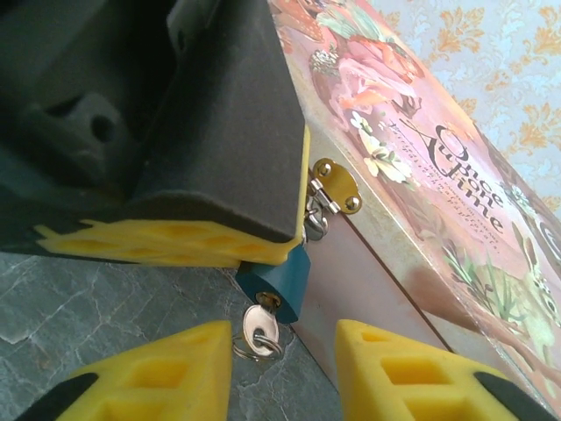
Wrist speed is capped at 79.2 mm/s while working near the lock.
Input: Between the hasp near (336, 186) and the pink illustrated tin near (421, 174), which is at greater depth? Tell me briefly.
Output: The pink illustrated tin is deeper.
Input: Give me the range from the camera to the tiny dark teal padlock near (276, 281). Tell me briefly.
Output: 86 mm from the camera.
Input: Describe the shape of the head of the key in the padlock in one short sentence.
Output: The key's head is rounded, like an oval.
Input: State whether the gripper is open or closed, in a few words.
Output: It is open.
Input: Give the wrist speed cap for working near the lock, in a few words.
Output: 79.2 mm/s
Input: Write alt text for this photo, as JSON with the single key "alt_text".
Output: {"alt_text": "Yellow gripper fingers near a teal padlock with a key in it, hanging from the latch of a floral box on a dark grey surface."}
